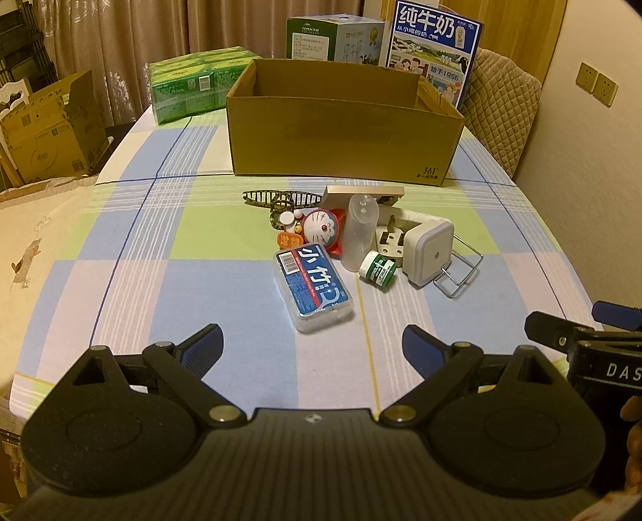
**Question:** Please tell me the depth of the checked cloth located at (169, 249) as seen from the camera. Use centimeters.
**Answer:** around 33.5 cm

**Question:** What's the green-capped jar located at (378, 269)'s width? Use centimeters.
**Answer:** around 3.6 cm

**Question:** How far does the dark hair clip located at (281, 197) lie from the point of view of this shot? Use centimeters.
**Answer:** around 37.6 cm

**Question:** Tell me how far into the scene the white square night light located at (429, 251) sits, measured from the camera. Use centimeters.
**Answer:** around 30.0 cm

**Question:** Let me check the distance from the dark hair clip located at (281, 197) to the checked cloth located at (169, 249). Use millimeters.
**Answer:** around 155 mm

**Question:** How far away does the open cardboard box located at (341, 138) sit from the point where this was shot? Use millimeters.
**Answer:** around 389 mm

